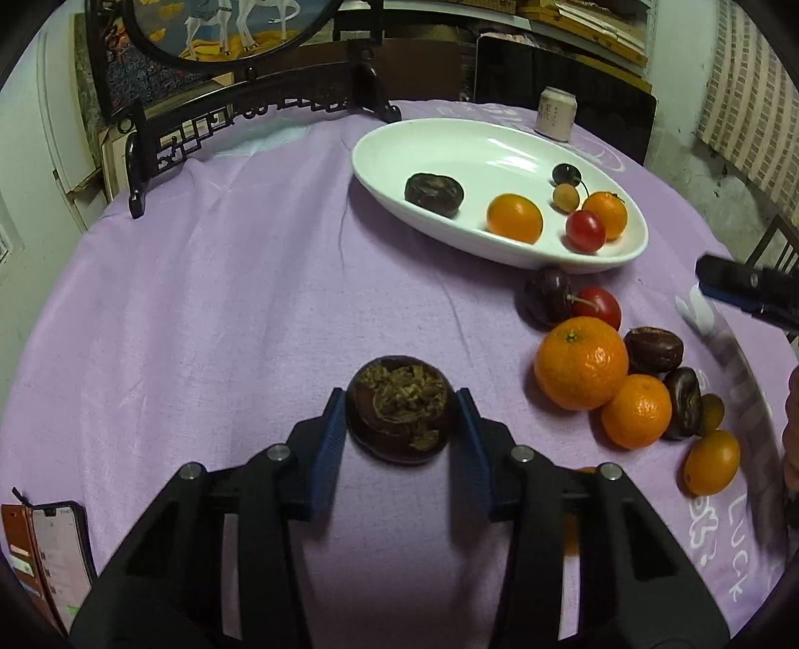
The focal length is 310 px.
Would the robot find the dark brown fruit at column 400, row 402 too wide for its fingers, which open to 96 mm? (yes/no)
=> no
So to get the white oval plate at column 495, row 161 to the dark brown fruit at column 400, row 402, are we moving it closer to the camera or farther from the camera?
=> closer
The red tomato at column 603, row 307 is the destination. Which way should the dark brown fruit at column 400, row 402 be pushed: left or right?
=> right
